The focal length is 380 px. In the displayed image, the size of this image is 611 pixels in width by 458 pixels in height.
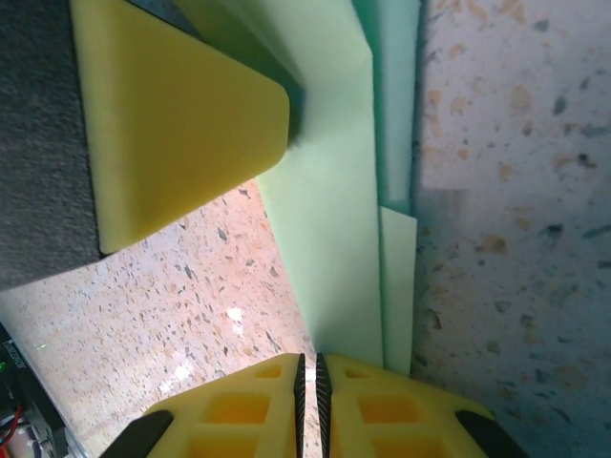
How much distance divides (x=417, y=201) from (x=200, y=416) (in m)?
0.054

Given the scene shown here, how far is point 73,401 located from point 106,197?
308mm

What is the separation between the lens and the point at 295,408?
0.069 metres

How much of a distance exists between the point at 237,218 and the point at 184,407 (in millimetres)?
52

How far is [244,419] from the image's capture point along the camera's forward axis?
71mm

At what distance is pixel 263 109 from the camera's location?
0.219 feet

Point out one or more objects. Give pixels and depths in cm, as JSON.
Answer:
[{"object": "table", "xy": [516, 191], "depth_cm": 5.9}]

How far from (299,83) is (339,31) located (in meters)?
0.012

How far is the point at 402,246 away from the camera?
0.071 m

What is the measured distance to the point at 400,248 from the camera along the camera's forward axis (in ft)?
0.236

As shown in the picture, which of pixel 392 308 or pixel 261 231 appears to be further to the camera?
pixel 261 231

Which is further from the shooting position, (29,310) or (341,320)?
(29,310)

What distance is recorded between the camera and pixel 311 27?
67 mm

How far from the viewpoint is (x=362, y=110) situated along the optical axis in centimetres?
6.8

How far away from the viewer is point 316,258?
8.5cm

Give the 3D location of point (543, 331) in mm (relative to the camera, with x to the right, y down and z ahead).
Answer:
(39, 16, 62)

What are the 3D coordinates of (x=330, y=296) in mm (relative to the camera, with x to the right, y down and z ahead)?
(5, 15, 86)
